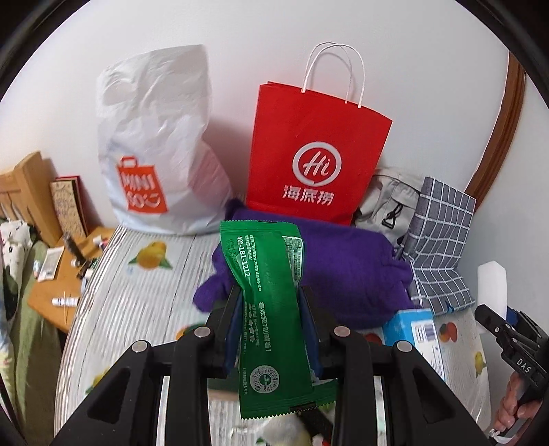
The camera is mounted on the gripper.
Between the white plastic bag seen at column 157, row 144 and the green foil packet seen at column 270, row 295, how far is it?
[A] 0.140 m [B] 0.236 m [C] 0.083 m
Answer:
[B] 0.236 m
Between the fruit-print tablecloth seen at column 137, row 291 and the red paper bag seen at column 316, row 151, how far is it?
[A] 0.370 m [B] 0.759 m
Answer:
[A] 0.370 m
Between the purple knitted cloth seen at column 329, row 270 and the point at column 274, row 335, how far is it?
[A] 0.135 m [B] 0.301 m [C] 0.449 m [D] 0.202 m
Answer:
[B] 0.301 m
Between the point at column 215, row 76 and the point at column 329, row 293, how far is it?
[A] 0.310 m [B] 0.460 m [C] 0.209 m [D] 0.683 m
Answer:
[B] 0.460 m
